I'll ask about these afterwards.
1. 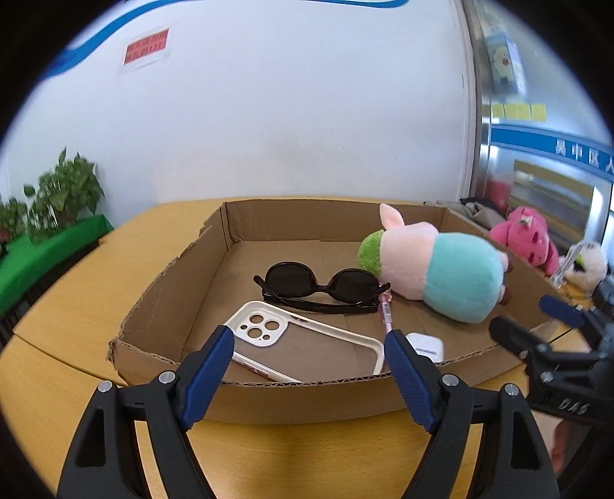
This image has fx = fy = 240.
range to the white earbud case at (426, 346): 190 millimeters
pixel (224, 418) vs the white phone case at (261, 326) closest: Pixel (224, 418)
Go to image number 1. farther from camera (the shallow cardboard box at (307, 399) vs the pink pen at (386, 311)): The pink pen
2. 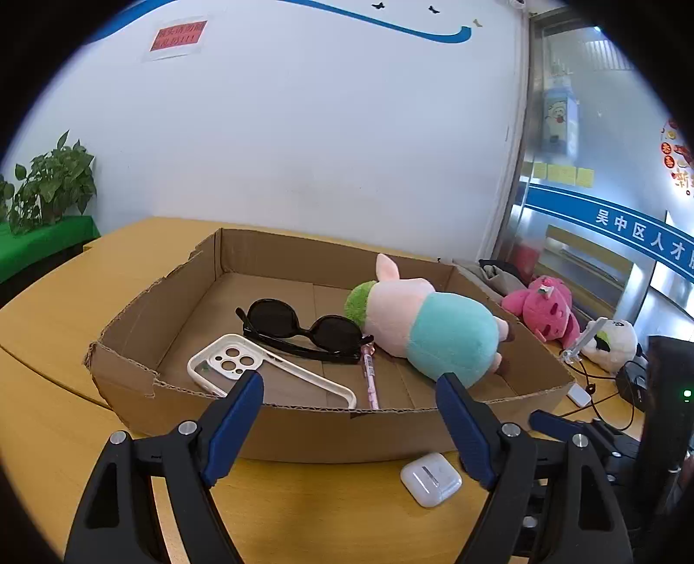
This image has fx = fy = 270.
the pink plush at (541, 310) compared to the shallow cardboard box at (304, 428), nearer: The shallow cardboard box
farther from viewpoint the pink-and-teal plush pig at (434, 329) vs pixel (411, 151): Pixel (411, 151)
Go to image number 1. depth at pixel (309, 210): 414 millimeters
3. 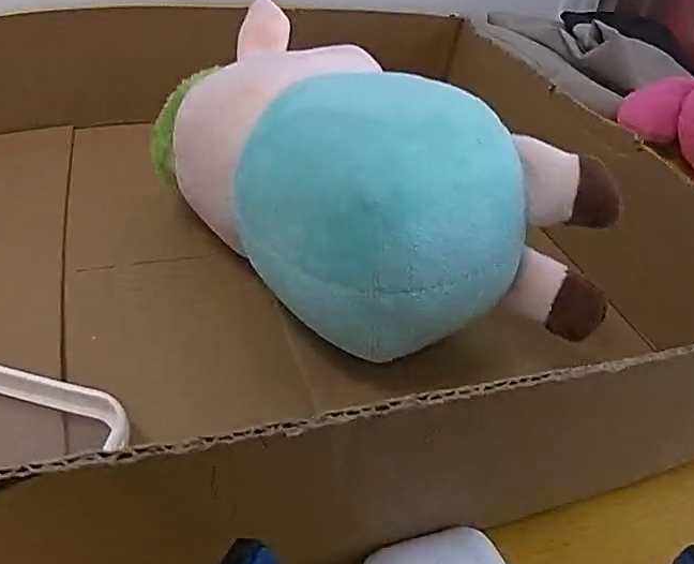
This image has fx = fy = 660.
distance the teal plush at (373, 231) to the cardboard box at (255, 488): 105 millimeters
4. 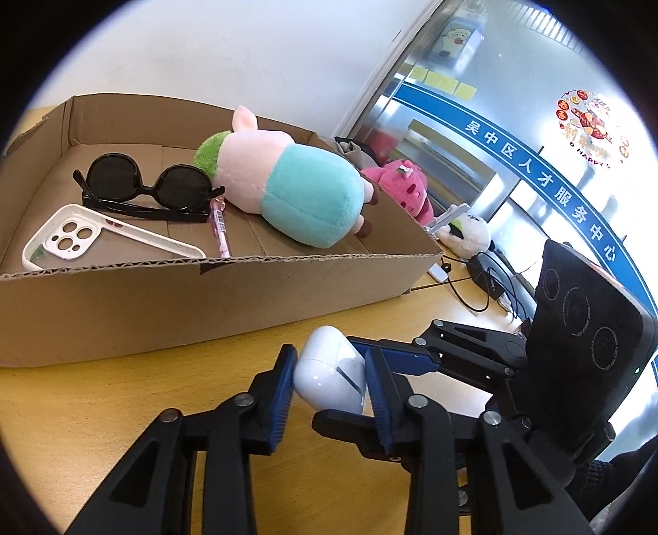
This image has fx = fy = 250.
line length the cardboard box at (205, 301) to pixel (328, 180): 158 millimeters
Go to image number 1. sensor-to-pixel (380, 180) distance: 859 millimeters
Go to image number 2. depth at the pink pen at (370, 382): 261 millimeters
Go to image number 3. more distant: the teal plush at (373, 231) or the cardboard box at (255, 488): The teal plush
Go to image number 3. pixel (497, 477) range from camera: 169 millimeters
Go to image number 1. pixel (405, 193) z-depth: 890 millimeters
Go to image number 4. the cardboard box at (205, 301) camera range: 103 millimeters
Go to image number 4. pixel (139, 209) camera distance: 167 millimeters
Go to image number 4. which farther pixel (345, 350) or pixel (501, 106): Pixel (501, 106)
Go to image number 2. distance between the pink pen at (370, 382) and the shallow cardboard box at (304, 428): 133 millimeters
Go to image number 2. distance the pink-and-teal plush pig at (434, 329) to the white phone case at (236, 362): 201 millimeters
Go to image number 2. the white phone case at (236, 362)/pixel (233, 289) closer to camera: The white phone case at (236, 362)
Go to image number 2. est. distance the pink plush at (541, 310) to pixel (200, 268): 654 millimeters
